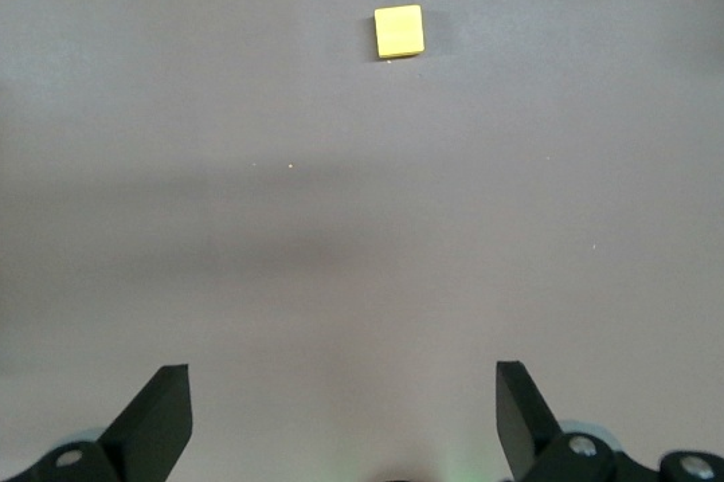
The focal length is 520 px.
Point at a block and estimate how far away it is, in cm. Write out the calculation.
Position in the image: (399, 31)
Opposite edges: (397, 7), (402, 56)
Size in pixels = √((402 − 397)² + (56 − 7)²) = 49 px
True size ≈ 5.2 cm
Distance from the camera = focal length × true size / size in pixels = 520 × 5.2 / 49 = 55.2 cm
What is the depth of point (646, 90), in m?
0.613
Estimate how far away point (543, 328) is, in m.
0.671
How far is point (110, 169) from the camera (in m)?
0.641
